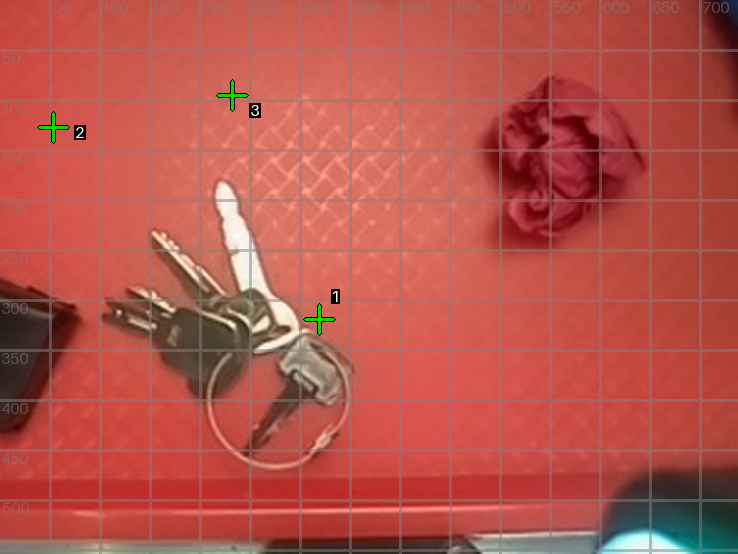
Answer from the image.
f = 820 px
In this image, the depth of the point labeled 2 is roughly 29.2 cm.
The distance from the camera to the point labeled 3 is 30.0 cm.
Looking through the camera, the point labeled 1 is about 29.4 cm away.
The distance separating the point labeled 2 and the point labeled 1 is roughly 12.0 cm.
